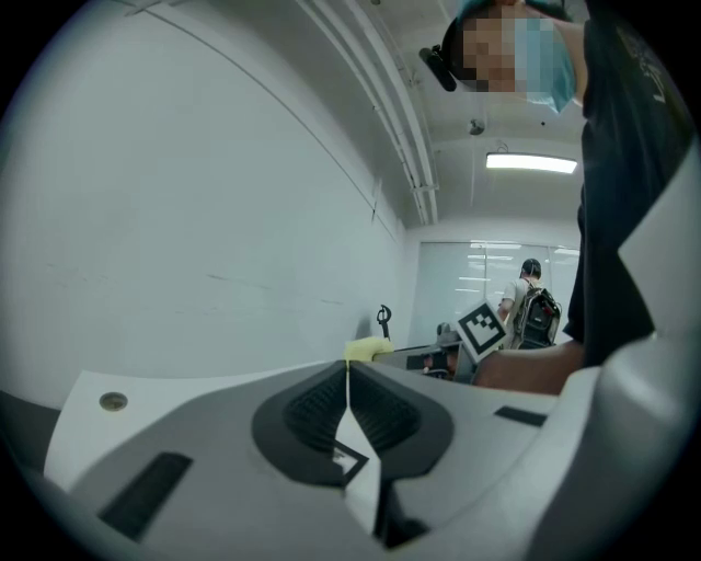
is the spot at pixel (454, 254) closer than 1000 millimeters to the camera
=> no
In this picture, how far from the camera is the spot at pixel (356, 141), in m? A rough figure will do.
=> 1.40 meters, roughly.
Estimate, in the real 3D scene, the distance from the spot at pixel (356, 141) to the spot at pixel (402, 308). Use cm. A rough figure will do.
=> About 234 centimeters, straight-line.
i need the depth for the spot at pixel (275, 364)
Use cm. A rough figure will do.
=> I'd say 85 centimeters.
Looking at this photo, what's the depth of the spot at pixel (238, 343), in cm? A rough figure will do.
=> Around 67 centimeters.
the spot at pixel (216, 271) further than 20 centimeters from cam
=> yes
